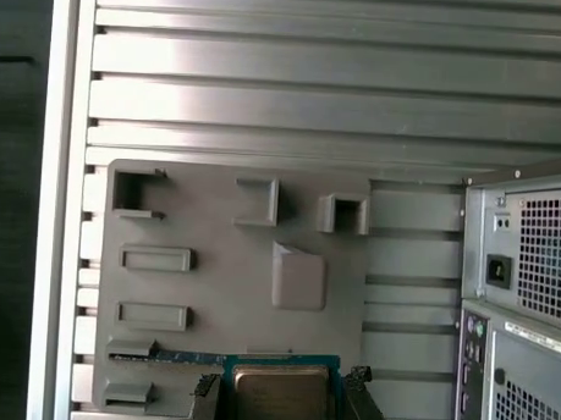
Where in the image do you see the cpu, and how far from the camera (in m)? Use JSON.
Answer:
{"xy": [280, 415], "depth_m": 0.151}

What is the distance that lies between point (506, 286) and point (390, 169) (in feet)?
0.419

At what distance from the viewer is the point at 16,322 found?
47.87 inches

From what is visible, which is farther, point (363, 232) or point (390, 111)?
point (390, 111)

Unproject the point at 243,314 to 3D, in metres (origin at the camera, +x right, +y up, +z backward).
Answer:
(-0.031, -0.086, -0.399)

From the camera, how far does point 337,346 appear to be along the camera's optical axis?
15.95 inches

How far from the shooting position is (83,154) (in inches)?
15.75

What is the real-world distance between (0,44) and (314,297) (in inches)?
52.19

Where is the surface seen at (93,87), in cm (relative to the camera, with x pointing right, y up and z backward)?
(-15.9, 10.5, -40.1)

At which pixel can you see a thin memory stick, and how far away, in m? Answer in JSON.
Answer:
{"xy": [169, 354], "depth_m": 0.385}

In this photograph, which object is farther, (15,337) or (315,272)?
(15,337)

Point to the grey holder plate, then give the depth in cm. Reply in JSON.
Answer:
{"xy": [230, 271], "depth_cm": 39.9}

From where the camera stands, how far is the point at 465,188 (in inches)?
16.53

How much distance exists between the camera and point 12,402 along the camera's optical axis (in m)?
1.218

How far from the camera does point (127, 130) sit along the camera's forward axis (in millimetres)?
404

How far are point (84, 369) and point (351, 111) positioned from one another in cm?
31.3

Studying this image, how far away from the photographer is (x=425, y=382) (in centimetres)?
41.6

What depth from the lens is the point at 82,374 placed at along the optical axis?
0.397 metres

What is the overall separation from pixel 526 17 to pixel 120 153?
0.367m

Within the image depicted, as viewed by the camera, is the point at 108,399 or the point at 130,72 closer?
the point at 108,399
